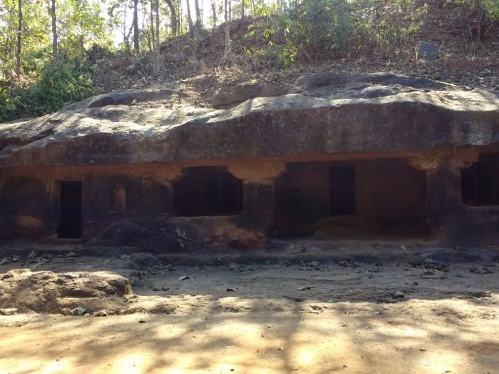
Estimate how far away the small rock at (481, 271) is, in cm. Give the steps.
Edge pixels: (469, 271), (493, 272)
Actual size: about 29.8 cm
Size in pixels = sqrt((493 - 469)^2 + (272 - 271)^2) = 24 px
Focal length: about 540 px
Distance = focal length * actual size / size in pixels = 540 * 29.8 / 24 = 670.5 cm
